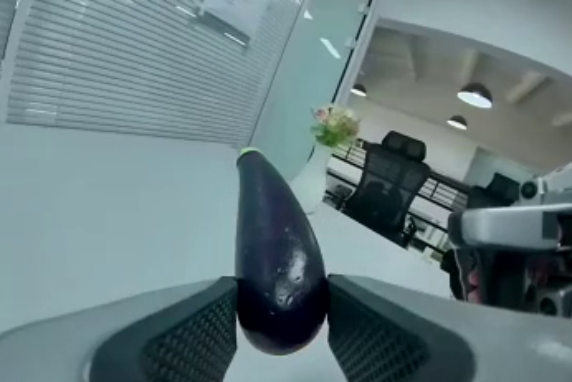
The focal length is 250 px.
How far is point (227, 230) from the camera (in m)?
0.489
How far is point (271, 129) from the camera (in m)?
1.587
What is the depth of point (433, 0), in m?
1.950
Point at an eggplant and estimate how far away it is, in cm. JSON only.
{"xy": [281, 305], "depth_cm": 10.0}
